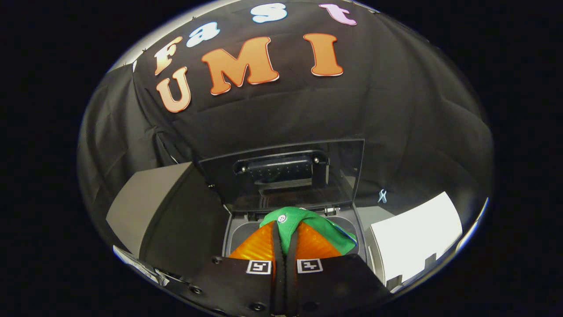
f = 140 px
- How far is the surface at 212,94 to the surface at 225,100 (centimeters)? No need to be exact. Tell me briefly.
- Close to 9 cm.
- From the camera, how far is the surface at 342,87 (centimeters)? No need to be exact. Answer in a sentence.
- It's about 60 cm away.
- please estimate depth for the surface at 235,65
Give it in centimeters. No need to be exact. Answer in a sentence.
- I'd estimate 52 cm.
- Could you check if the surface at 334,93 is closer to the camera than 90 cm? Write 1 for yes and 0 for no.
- 1
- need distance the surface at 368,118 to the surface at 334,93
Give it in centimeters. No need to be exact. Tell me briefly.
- About 27 cm.
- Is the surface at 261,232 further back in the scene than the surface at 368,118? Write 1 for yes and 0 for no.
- 0
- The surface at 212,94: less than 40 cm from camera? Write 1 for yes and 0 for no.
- 0
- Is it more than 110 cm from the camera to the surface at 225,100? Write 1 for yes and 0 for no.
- 0
